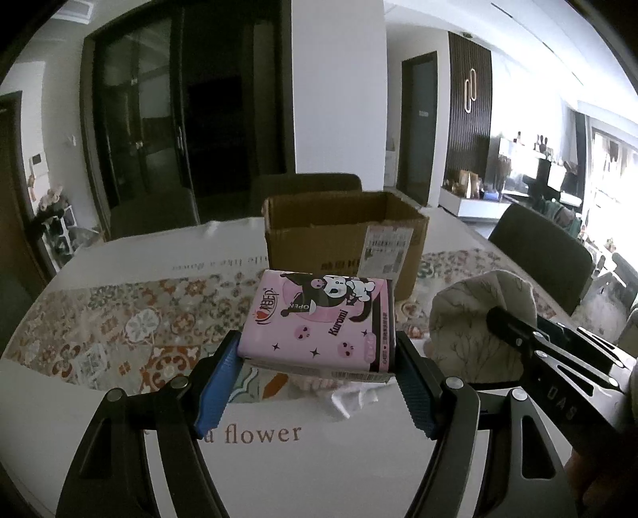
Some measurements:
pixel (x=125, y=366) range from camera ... 283 mm.
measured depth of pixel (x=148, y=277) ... 482 mm.
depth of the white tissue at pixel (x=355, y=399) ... 264 mm.
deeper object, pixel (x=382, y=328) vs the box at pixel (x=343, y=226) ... The box at pixel (x=343, y=226).
